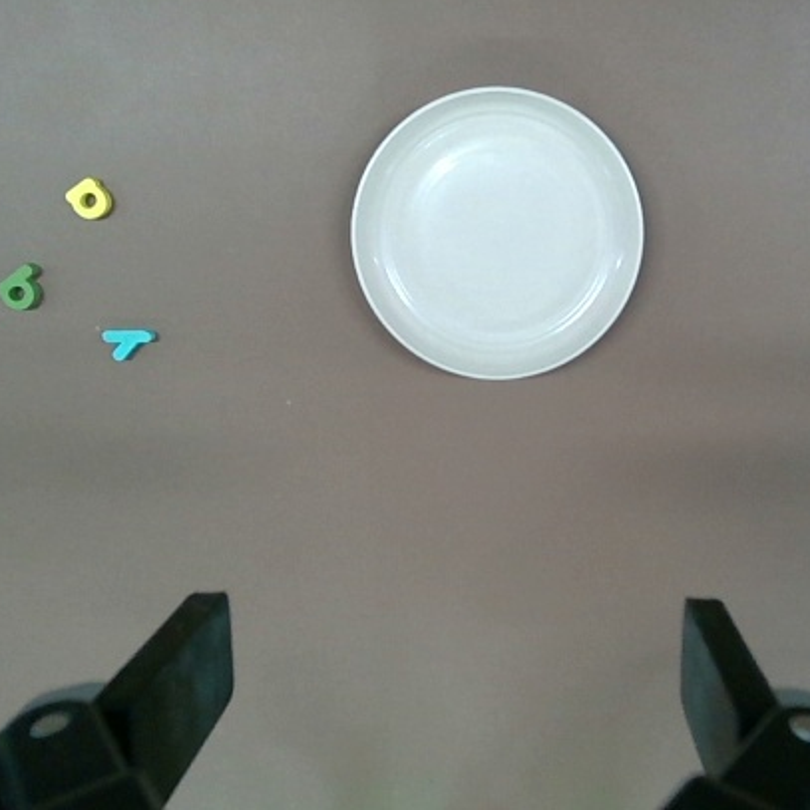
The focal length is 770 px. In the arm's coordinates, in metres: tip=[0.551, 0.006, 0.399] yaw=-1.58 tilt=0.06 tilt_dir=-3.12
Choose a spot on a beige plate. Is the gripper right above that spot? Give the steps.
Beige plate: pixel (500, 235)
Where the gripper would land: (492, 320)
Error right in the picture ≈ 0.006 m
Error up in the picture ≈ 0.061 m
Picture right, in the arm's axes = (cos(yaw), sin(yaw)) = (cos(-1.58), sin(-1.58)) = (-0.009, -1.000)
Picture up, in the arm's axes = (-sin(yaw), cos(yaw)) = (1.000, -0.009)
Move = error right · picture right + error up · picture up = 0.006 · (-0.009, -1.000) + 0.061 · (1.000, -0.009) = (0.061, -0.007) m
New position = tip + move = (0.551, 0.006) + (0.061, -0.007) = (0.612, -0.001) m
Length of the move = √(0.061² + (-0.007)²) = 0.061 m
Lined up (within 0.02 m)? 0.061 ≥ 0.02, so no
